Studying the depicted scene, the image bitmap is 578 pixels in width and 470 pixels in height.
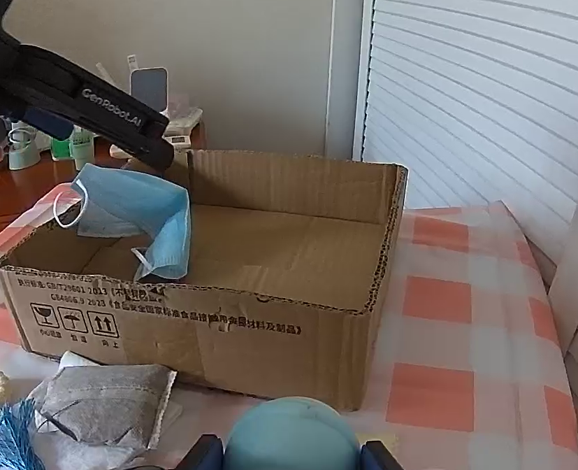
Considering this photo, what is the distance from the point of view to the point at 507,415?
0.987 feet

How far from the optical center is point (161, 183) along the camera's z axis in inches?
17.47

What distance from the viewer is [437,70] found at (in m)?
0.744

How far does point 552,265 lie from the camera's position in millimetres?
497

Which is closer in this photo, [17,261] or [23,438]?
[23,438]

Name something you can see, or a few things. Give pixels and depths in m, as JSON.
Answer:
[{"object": "checked tablecloth", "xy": [451, 352], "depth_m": 0.357}, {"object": "box", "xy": [242, 310], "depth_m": 0.284}, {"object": "blue tassel", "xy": [8, 443], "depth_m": 0.273}, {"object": "grey pouch", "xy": [107, 401], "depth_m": 0.287}, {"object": "blue soft ball", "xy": [290, 459], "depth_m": 0.110}]

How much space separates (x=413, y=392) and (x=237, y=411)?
0.377ft

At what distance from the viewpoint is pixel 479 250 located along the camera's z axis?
48.5cm

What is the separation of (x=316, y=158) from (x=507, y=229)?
0.221 meters

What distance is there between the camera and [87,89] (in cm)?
22.7

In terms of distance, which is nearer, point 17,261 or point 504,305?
point 17,261

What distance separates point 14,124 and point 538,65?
0.843m

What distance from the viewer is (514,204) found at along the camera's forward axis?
0.571 meters

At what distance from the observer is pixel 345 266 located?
433mm

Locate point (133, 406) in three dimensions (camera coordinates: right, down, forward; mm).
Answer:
(-91, 98, 283)

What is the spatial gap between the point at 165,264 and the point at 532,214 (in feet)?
1.290

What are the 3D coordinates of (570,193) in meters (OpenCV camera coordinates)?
(0.277, -0.051, 0.466)

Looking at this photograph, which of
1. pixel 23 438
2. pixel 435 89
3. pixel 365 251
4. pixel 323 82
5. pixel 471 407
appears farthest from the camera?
pixel 323 82
